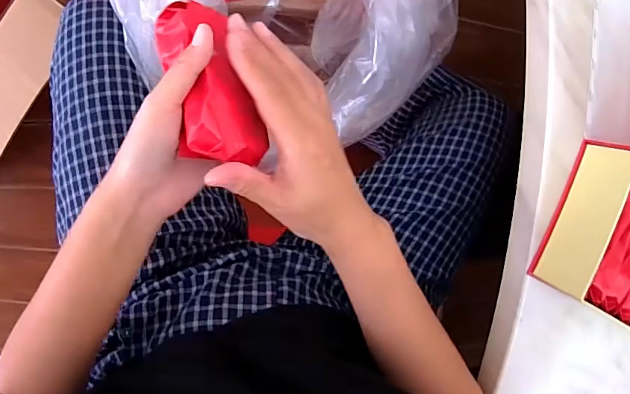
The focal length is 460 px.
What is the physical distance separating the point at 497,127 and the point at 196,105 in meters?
0.418

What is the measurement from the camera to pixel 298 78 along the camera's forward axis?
0.295 meters

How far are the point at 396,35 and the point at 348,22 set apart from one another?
105 mm

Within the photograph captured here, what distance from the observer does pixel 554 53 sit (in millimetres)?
315

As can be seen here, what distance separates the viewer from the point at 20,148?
93.4cm

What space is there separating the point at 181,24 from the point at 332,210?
0.525 ft

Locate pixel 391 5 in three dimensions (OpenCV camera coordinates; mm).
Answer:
(80, -192, 433)

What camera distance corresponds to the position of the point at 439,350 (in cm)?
34.7

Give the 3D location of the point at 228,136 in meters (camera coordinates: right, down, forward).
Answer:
(-0.052, -0.036, 0.272)

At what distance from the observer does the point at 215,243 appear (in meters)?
0.461

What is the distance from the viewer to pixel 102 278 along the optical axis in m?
0.285

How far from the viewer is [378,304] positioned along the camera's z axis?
0.337 m

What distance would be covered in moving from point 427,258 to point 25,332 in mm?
409

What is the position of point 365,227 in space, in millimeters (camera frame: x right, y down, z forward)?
(36, 21, 321)

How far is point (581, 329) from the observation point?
1.240 feet

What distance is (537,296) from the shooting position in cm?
35.4
